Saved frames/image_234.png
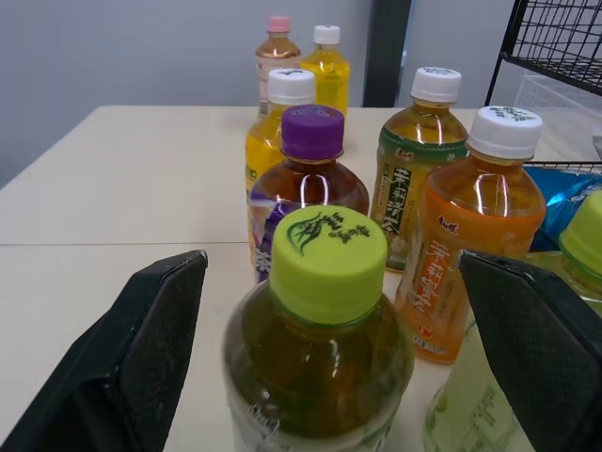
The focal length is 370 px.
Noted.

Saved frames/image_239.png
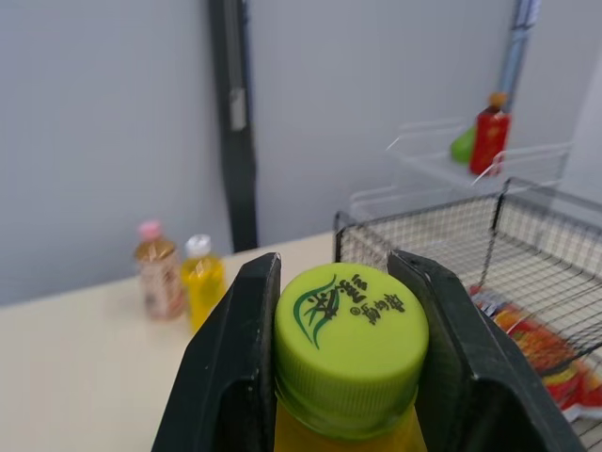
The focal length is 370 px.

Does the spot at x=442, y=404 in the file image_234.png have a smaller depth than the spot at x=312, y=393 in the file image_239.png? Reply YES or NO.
NO
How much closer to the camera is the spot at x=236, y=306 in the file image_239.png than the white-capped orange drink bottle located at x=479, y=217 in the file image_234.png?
10.2 cm
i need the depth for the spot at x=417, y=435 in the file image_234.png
20.2 cm
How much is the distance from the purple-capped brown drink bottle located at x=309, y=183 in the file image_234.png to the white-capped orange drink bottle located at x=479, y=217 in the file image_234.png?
8.2 cm
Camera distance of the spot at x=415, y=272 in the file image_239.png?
8.3 cm
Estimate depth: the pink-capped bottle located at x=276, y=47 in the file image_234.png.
46.2 cm
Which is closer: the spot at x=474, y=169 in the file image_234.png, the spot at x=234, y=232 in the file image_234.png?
the spot at x=474, y=169 in the file image_234.png
